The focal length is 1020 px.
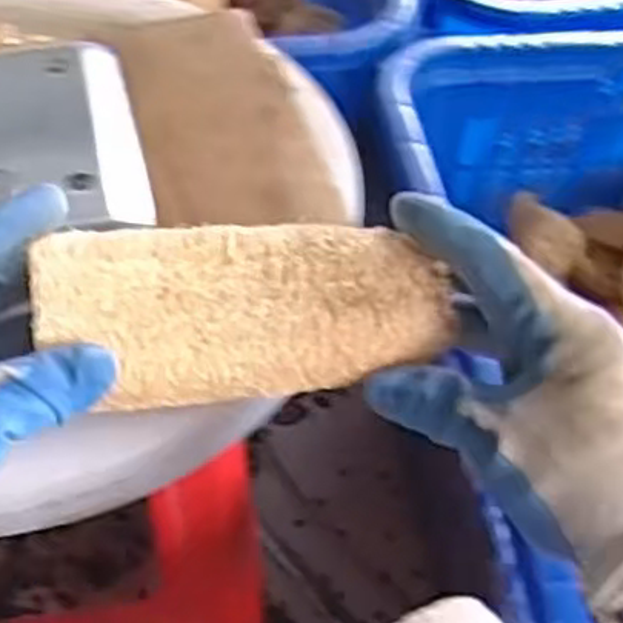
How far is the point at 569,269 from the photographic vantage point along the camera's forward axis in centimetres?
97.7

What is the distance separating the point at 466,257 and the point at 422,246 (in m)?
0.023

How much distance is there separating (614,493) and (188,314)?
6.46 inches

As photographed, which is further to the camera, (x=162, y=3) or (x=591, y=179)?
(x=591, y=179)

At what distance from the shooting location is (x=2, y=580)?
0.984m

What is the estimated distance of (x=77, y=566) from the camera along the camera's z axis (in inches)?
39.20

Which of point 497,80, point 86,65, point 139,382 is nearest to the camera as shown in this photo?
point 139,382

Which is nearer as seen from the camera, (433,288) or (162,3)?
(433,288)

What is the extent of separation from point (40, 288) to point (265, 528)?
71.0cm

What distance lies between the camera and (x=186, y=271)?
1.311 ft

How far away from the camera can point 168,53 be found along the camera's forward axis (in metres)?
0.708

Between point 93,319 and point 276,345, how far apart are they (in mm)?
70

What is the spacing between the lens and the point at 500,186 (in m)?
1.055

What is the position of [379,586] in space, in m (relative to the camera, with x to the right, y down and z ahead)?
(0.065, 0.271, 1.015)

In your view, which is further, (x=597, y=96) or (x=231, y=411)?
(x=597, y=96)

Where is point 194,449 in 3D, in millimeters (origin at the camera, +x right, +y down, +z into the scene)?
(-60, 70, 516)

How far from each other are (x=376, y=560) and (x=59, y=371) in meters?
0.731

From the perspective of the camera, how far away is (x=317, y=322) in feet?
1.289

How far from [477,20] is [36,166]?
1.915ft

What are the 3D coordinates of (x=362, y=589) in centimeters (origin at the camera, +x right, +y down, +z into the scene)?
(4.9, 27.2, 100.8)

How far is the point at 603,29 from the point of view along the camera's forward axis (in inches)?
39.86

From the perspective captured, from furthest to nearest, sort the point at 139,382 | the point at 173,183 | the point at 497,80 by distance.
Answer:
1. the point at 497,80
2. the point at 173,183
3. the point at 139,382

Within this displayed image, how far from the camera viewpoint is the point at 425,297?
1.308 ft
